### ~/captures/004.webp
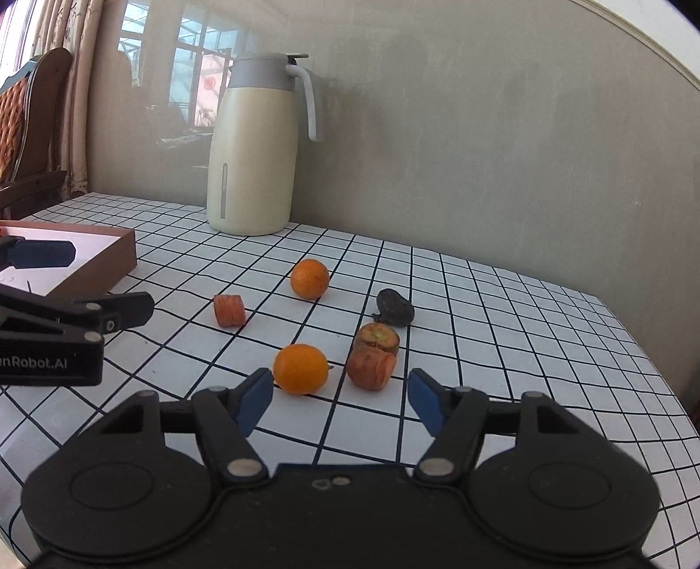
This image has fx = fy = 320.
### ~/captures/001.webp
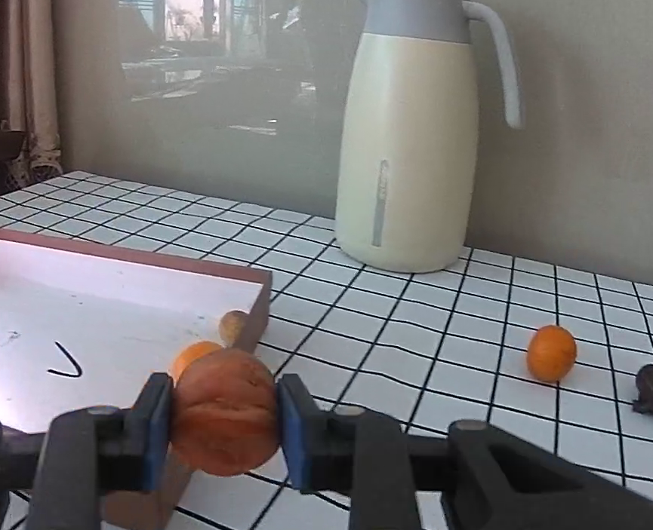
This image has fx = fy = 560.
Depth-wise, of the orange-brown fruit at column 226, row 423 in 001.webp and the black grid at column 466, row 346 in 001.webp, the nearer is the orange-brown fruit.
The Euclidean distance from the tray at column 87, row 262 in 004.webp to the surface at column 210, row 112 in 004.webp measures 42cm.
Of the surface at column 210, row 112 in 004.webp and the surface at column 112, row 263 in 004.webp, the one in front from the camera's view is the surface at column 112, row 263 in 004.webp.
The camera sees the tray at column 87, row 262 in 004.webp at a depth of 23cm.
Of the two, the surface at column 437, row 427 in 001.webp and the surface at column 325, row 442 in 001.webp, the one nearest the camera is the surface at column 325, row 442 in 001.webp.
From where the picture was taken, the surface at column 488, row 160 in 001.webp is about 60cm away.
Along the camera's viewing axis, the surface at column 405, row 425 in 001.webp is 33cm out.
